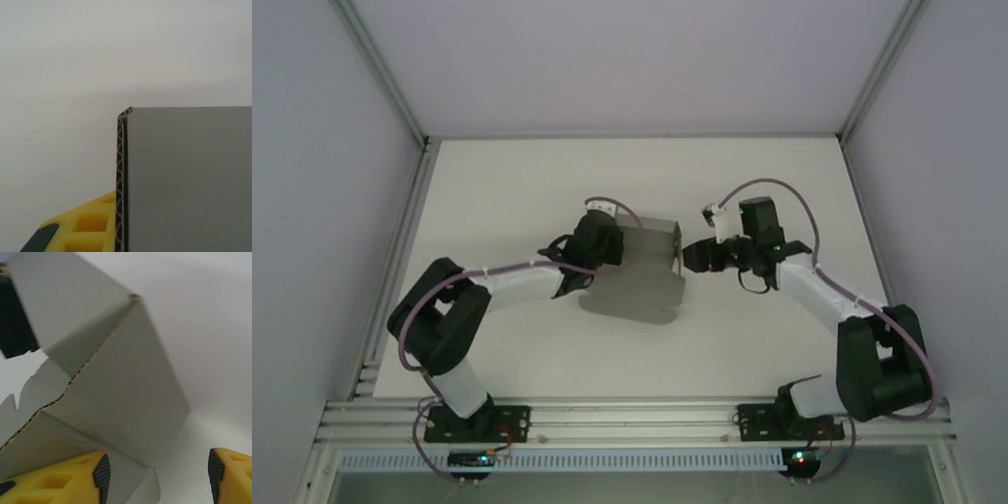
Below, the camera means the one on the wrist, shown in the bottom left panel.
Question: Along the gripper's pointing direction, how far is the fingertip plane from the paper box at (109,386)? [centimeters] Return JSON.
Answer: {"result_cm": 0.9}

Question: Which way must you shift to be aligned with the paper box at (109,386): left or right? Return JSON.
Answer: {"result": "left"}

